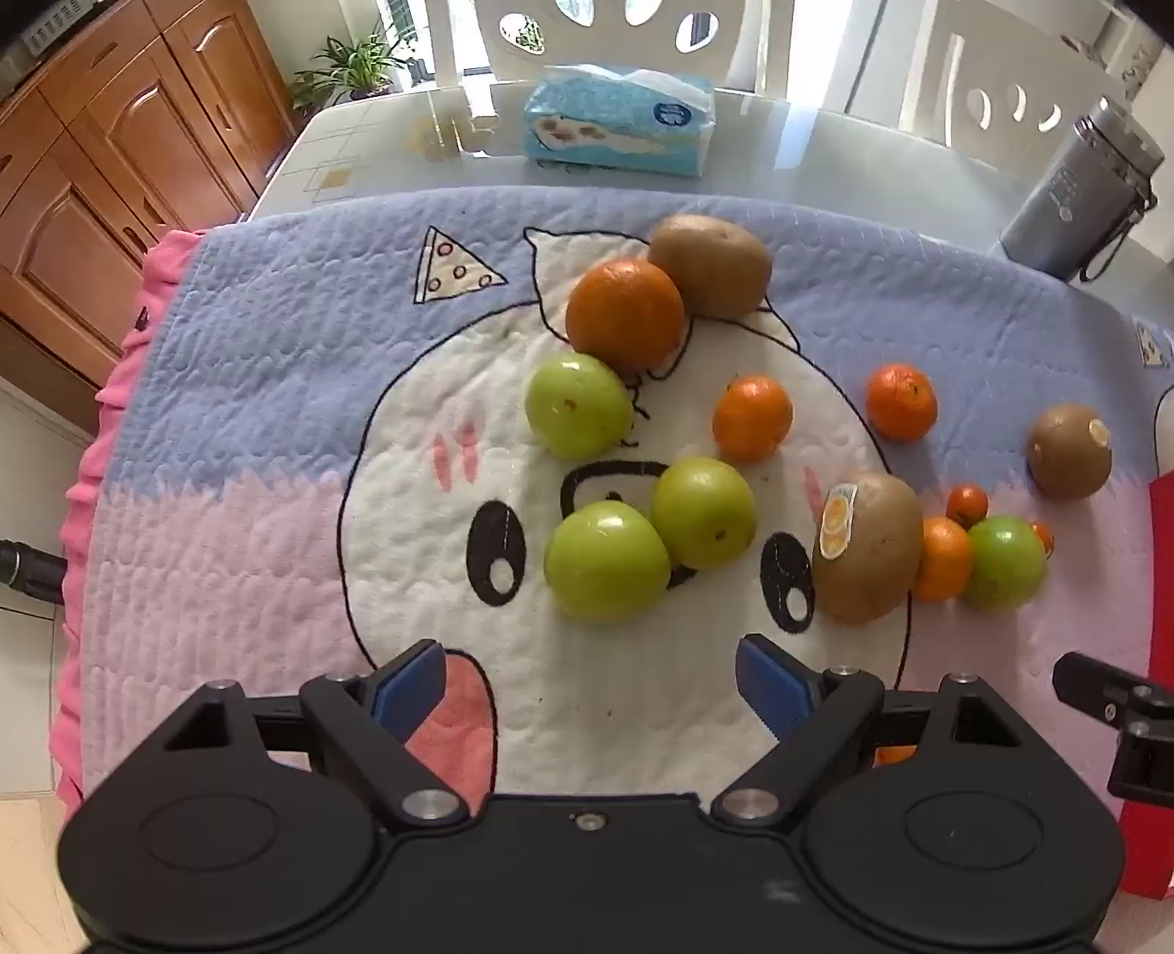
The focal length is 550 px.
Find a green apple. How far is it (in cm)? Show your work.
Location: (703, 511)
Opposite edges: (676, 462), (732, 559)
Size in pixels = sqrt((732 - 676)^2 + (559 - 462)^2) = 112 px
Real size: about 4.6 cm
Distance from the camera = focal length * real size / size in pixels = 550 * 4.6 / 112 = 22.6 cm
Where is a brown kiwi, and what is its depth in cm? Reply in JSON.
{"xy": [862, 581], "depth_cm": 20.7}
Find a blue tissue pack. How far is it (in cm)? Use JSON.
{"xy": [646, 120], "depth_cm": 30.5}
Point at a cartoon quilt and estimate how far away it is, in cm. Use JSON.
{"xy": [328, 485], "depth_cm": 25.5}
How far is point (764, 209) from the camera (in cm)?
29.6
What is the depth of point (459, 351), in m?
0.28
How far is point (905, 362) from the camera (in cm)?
27.2
